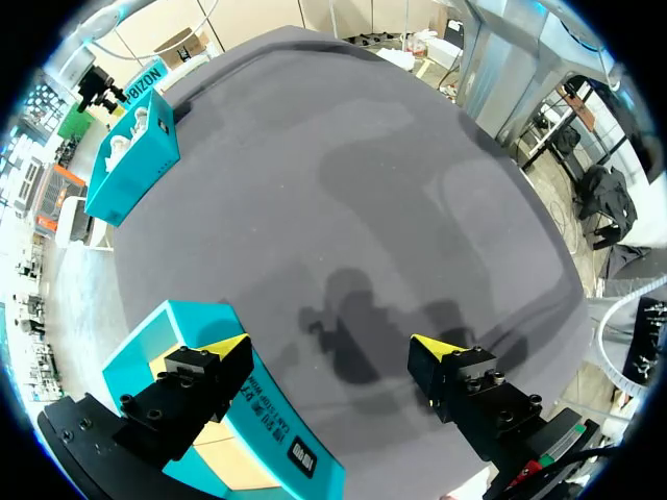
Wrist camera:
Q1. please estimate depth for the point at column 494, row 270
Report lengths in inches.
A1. Approximately 11.7 in.

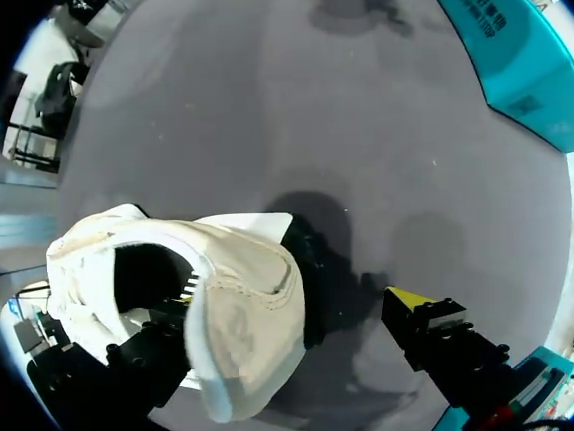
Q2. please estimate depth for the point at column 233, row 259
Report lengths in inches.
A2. Approximately 2.9 in.

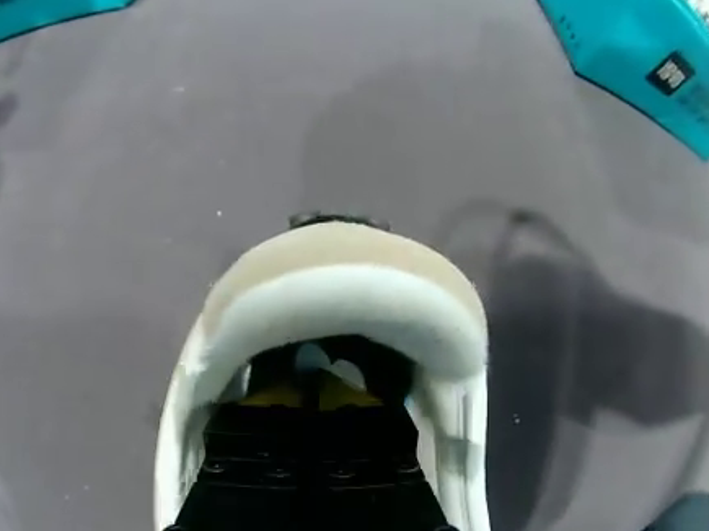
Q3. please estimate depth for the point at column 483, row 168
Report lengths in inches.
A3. Approximately 7.6 in.

